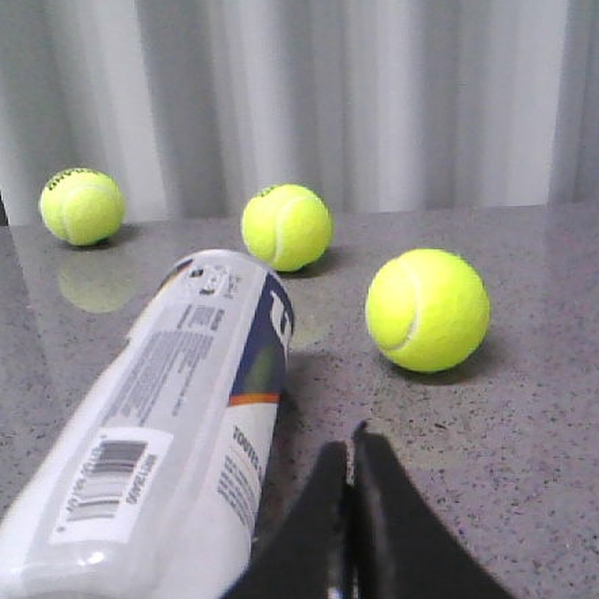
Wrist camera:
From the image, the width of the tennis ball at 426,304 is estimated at 6.3 cm.
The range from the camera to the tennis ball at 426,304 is 33.3 cm.
